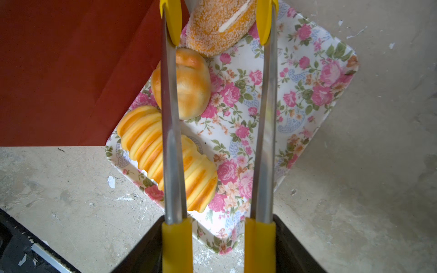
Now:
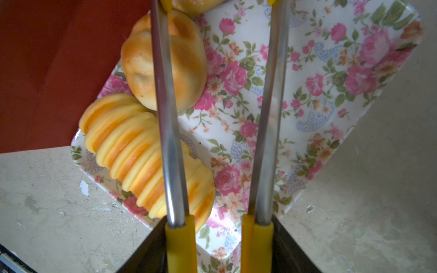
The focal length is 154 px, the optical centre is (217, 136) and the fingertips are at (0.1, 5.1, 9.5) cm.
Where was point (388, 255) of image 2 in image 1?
[358, 228]
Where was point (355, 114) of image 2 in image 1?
[319, 119]
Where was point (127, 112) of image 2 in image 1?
[153, 118]
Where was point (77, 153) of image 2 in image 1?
[110, 152]
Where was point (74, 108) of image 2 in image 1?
[113, 116]
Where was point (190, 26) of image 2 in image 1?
[200, 60]
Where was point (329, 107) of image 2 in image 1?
[301, 115]
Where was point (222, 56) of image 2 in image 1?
[222, 79]
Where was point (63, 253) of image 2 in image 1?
[89, 240]
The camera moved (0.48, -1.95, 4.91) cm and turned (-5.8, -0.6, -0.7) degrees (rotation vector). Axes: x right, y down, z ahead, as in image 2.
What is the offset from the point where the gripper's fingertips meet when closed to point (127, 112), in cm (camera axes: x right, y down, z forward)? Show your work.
Match in image 1: (153, 118)
Lens distortion: small
Corrected for the turn = (153, 118) rotated by (5.8, 0.6, 0.7) degrees = (154, 101)
Parallax in x = 154 - 127 = 27 px
Pixels from centre = 154 - 217 = -63 px
Depth = (focal length * move right - pixels from centre * move ahead) / parallax = (154 * 0.48 - (-63) * 4.91) / 27 = (73.92 - (-309.33)) / 27 = 383.25 / 27 = 14.2 cm
Right of the camera = (x - centre x) * depth / focal length = (127 - 217) * 14.2 / 154 = -8.3 cm
Down from the camera = (y - centre y) * depth / focal length = (112 - 136) * 14.2 / 154 = -2.2 cm
From the fingertips = (right, down, depth) - fingertips = (-8.3, -2.2, 14.2) - (0.1, 5.1, 9.5) = (-8.4, -7.3, 4.7) cm
Would the fingertips close on that exact spot? no
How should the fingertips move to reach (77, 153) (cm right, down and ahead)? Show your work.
Match in image 1: (110, 152)
Lens distortion: small
Corrected for the turn = (110, 152) rotated by (5.8, 0.6, 0.7) degrees = (113, 135)
Parallax in x = 113 - 77 = 36 px
Pixels from centre = 113 - 217 = -104 px
Depth = (focal length * move right - pixels from centre * move ahead) / parallax = (154 * 0.48 - (-104) * 4.91) / 36 = (73.92 - (-510.64)) / 36 = 584.56 / 36 = 16.2 cm
Right of the camera = (x - centre x) * depth / focal length = (77 - 217) * 16.2 / 154 = -14.7 cm
Down from the camera = (y - centre y) * depth / focal length = (153 - 136) * 16.2 / 154 = 1.8 cm
From the fingertips = (right, down, depth) - fingertips = (-14.7, 1.8, 16.2) - (0.1, 5.1, 9.5) = (-14.8, -3.3, 6.7) cm
Would the fingertips close on that exact spot? no
